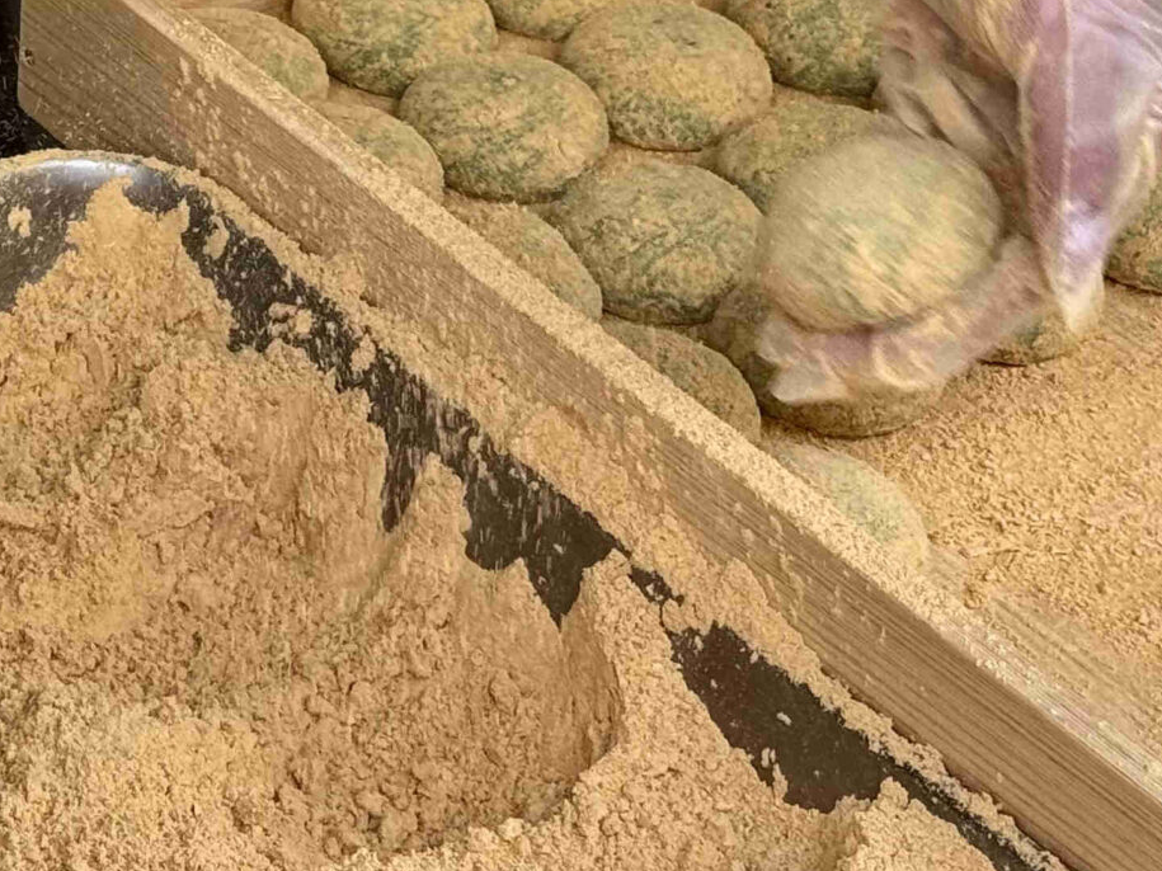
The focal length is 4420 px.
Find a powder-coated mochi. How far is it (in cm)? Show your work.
Position in the image: (875, 231)
Endpoints: (761, 273), (996, 188)
Span in pixels = √((996 − 761)² + (273 − 188)²) = 250 px
Actual span ≈ 6.2 cm
Depth = focal length × actual span ÷ span in pixels = 4420 × 6.2 ÷ 250 = 109.6 cm
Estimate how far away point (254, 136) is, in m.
1.169
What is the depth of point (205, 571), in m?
1.075
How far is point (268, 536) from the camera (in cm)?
108.4
